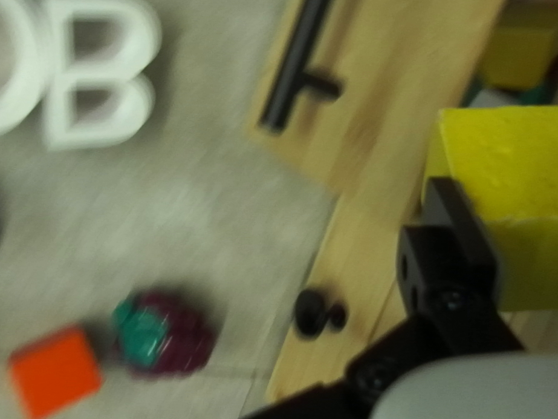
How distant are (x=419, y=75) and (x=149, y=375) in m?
0.216

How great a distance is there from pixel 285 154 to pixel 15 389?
206 millimetres

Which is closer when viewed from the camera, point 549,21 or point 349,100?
point 349,100

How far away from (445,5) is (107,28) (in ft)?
0.542

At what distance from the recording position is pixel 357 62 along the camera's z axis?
0.285 metres

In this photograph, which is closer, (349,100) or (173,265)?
(349,100)

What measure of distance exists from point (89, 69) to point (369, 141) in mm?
128

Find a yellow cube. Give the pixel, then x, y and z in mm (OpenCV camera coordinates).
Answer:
(526, 171), at (62, -10, 162)

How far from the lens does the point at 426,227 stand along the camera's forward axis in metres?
0.147

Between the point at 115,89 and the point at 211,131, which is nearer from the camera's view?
the point at 115,89

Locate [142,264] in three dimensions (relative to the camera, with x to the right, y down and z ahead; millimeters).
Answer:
(-79, 32, 376)

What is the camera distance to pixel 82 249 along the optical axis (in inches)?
13.99

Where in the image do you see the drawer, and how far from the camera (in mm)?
[441,8], 247 mm

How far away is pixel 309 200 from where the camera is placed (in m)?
0.413

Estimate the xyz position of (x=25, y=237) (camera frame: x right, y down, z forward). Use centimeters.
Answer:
(-13.4, 1.5, 33.9)

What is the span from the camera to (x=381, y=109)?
0.264 m

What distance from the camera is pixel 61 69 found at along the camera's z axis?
0.917 feet

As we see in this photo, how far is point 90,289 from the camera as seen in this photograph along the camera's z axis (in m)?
0.366

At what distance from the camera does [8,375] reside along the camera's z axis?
36.1cm
